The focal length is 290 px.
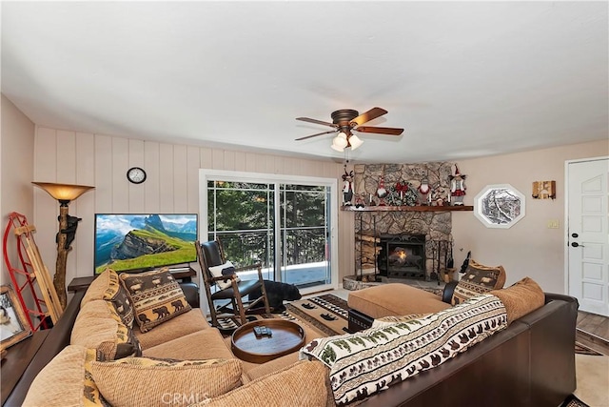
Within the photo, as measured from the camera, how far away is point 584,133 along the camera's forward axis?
3.38 meters

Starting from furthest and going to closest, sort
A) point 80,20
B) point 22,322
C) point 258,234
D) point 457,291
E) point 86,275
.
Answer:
point 258,234 > point 86,275 > point 457,291 > point 22,322 > point 80,20

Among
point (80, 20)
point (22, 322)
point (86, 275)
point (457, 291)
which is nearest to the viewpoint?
point (80, 20)

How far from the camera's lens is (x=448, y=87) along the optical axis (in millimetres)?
2078

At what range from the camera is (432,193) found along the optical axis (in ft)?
17.4

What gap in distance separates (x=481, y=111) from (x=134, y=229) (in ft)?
13.0

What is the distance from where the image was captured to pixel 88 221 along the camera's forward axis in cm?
330

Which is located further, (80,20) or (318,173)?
(318,173)

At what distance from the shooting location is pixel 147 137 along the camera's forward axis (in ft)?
11.4

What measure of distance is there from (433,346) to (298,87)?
69.5 inches

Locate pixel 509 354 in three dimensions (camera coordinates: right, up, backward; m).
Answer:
(1.03, -0.75, -1.45)

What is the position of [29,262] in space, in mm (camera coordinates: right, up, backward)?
(-2510, -539, -2633)

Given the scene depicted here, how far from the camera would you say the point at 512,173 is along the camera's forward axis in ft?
14.9

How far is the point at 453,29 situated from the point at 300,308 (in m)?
3.73

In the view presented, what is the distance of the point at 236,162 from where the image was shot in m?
4.29

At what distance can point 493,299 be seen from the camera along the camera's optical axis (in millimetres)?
1635

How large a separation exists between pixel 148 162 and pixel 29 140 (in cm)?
111

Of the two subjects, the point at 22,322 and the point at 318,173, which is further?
the point at 318,173

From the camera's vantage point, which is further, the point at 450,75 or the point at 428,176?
the point at 428,176

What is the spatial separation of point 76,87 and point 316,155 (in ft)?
10.4

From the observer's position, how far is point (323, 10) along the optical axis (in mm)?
1253

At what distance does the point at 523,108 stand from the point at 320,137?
6.56 ft

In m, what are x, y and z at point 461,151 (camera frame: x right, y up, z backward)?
(2.35, 0.78, -4.32)
